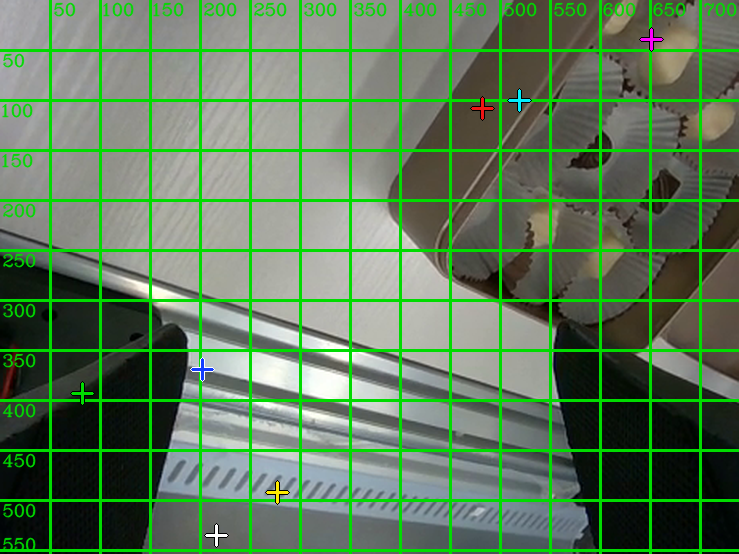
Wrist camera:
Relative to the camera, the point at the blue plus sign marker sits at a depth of 334 millimetres.
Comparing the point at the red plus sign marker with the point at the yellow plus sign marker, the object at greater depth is the point at the yellow plus sign marker.
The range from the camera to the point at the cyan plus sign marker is 264 millimetres.
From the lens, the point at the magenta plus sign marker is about 294 millimetres away.
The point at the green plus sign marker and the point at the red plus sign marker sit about 224 millimetres from each other.
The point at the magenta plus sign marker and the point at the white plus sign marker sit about 384 millimetres from each other.
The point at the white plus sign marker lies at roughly 411 millimetres from the camera.
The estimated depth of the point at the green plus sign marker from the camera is 103 millimetres.
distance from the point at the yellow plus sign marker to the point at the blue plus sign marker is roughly 120 millimetres
